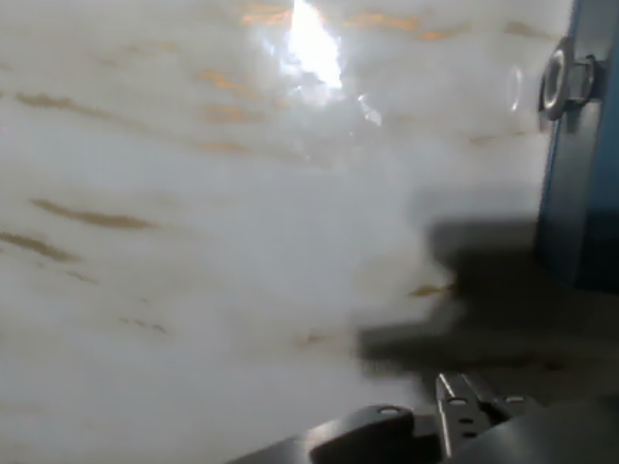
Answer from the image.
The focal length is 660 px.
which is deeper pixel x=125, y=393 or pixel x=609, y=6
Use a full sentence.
Of pixel x=125, y=393 and pixel x=609, y=6, the one farther from the camera is pixel x=125, y=393.
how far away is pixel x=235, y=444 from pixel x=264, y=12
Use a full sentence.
The actual distance between pixel x=264, y=12 and pixel x=235, y=444 is close to 26 centimetres.
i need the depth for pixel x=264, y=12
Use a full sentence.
The estimated depth of pixel x=264, y=12 from the camera is 37 centimetres.
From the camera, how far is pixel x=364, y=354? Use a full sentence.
The depth of pixel x=364, y=354 is 40 centimetres.
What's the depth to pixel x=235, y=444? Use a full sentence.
From the viewpoint of this photo, pixel x=235, y=444 is 41 centimetres away.
